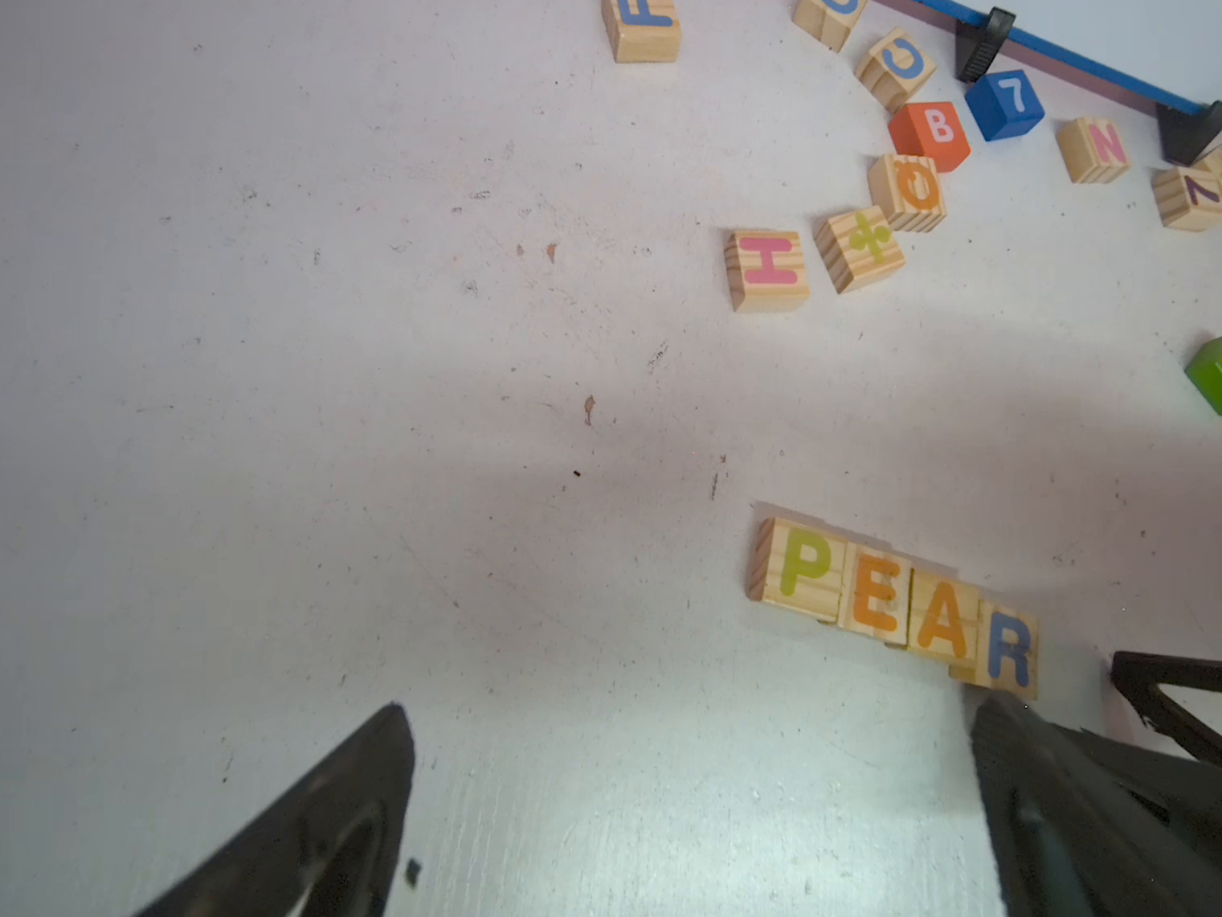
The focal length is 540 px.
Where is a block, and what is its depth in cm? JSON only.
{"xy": [639, 9], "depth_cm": 24.0}
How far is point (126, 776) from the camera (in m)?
0.149
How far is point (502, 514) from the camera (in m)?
0.190
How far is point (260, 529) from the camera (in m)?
0.171
